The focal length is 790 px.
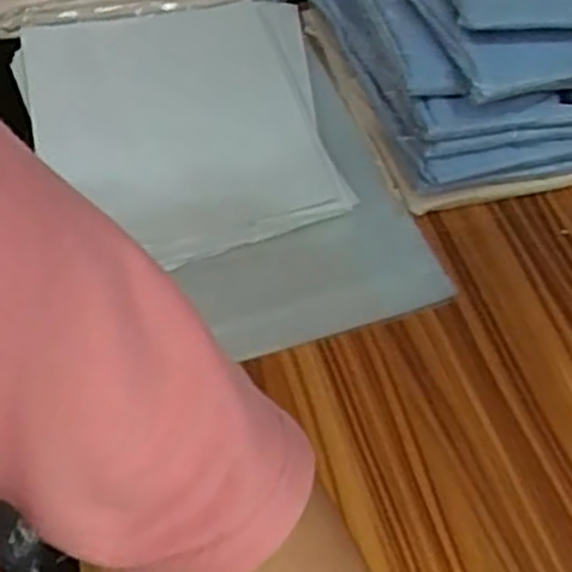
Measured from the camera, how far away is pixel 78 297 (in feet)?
0.74

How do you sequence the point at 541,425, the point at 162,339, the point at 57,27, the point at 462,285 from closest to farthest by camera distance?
the point at 162,339
the point at 541,425
the point at 462,285
the point at 57,27

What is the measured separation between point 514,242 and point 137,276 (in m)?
0.42

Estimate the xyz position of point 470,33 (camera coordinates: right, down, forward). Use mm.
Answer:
(117, -160, 484)

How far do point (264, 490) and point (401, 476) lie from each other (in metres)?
0.23

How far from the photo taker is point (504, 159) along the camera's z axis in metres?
0.56

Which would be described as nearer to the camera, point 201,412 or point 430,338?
point 201,412

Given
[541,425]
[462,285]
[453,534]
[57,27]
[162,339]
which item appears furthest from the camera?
[57,27]

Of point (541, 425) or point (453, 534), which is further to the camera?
point (541, 425)

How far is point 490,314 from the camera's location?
55.7 cm

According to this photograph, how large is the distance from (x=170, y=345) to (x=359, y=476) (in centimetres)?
26.4

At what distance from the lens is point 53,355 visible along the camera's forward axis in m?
0.22

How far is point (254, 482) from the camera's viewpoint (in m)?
0.26

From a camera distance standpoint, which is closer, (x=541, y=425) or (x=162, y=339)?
(x=162, y=339)

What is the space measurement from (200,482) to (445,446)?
0.27 metres

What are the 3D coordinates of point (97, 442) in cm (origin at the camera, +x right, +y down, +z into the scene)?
(-5.4, 4.5, 23.4)

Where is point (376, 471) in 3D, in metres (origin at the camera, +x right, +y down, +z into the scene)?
(0.055, 0.110, 0.481)

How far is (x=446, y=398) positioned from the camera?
1.681 feet

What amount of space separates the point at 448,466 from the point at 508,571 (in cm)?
6.6

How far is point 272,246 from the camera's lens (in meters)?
0.57

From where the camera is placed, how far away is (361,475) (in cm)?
48.0

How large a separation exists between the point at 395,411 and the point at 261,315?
0.11m

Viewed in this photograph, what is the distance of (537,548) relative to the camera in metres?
0.46
